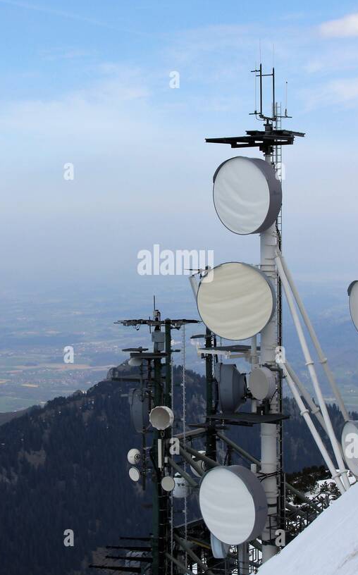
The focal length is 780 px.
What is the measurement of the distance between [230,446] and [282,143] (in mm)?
9863

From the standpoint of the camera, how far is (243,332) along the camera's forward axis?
21.6 m

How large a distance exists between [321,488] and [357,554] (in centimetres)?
2362

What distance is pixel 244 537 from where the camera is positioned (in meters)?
19.4

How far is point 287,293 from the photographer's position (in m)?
22.8

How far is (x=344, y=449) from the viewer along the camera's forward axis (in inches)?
888

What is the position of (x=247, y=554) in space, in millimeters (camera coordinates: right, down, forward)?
(1936, 7588, 22108)

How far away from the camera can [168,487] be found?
24130mm

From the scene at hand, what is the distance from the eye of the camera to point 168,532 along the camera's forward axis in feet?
81.9

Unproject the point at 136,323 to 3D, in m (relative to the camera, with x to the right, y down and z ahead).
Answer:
(-1.36, 1.16, 24.89)

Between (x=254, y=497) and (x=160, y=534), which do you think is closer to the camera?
(x=254, y=497)

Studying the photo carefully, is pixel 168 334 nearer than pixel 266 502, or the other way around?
pixel 266 502

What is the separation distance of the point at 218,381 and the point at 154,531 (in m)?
5.52

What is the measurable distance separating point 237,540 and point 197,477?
6.15m

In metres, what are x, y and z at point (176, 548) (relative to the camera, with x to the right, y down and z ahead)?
(-0.08, 8.41, 25.03)

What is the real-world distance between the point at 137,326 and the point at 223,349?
3.65m

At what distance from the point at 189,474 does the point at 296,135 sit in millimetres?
11162

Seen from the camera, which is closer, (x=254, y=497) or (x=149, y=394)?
(x=254, y=497)

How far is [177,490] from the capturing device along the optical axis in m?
25.0

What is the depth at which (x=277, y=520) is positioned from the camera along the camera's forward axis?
2258cm

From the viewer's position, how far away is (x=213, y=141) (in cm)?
2324
